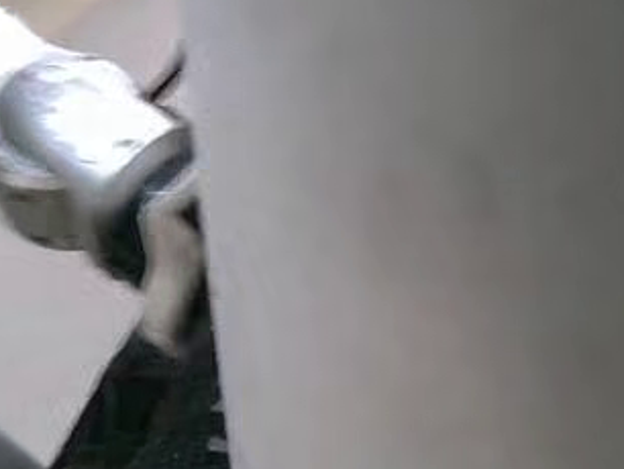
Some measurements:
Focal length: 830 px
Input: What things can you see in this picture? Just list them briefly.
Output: Plain grey surface, shiny silvery cylindrical part, dark object, pale background
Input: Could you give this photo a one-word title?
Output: Closeup
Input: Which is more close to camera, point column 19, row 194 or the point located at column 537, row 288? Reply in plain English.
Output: The point located at column 537, row 288 is nearer.
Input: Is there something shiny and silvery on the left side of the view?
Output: Yes, a silvery rounded part
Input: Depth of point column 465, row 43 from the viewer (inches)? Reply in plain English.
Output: Somewhere near 1.6 in.
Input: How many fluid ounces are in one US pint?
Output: 16 fluid ounces
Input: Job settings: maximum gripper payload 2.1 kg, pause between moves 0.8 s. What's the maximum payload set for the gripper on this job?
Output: The maximum gripper payload is set to 2.1 kg.
